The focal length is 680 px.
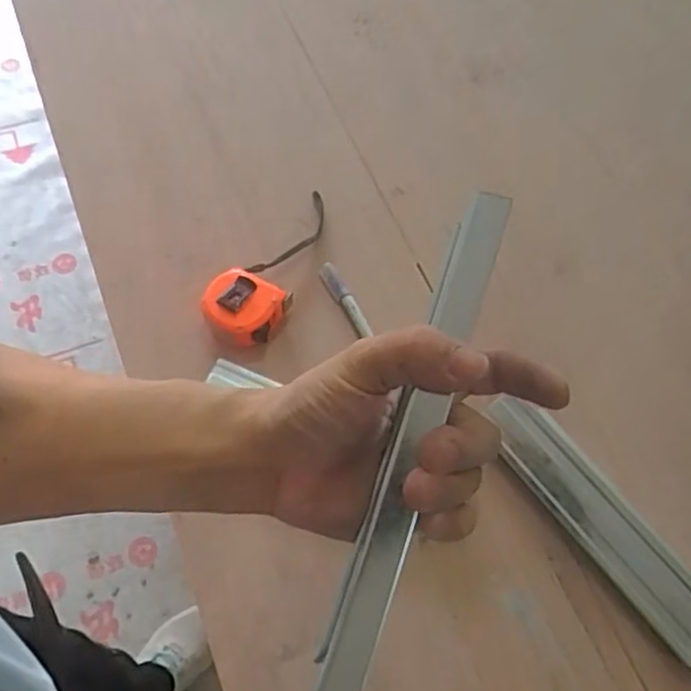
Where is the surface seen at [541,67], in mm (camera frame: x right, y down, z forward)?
(238, -339, 825)

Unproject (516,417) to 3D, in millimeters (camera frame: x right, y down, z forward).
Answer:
(143, 61, 568)

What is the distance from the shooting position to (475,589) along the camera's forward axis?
0.531 metres

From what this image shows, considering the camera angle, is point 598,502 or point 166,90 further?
point 166,90

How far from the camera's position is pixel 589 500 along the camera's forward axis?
552 mm

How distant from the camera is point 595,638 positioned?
1.718ft

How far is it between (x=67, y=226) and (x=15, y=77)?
52.3cm

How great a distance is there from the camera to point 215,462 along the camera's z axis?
1.023ft

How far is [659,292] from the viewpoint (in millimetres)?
691

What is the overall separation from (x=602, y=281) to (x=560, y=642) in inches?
13.50

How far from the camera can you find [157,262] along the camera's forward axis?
66.8 centimetres

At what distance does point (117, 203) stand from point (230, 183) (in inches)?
4.62

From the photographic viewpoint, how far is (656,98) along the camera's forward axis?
0.841 m

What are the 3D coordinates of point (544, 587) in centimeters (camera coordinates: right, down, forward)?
(15.8, 19.2, 53.7)

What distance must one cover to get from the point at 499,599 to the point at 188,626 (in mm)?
788

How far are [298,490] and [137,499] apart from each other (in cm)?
8.0

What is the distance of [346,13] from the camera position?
851mm

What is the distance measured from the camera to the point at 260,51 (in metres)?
0.802

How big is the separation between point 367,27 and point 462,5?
12.4 centimetres

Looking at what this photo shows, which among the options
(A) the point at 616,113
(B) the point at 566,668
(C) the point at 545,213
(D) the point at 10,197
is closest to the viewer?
(B) the point at 566,668

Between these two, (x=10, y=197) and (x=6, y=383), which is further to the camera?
(x=10, y=197)

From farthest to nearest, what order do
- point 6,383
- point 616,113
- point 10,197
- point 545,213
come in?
point 10,197 > point 616,113 > point 545,213 > point 6,383

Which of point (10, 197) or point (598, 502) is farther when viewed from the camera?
point (10, 197)
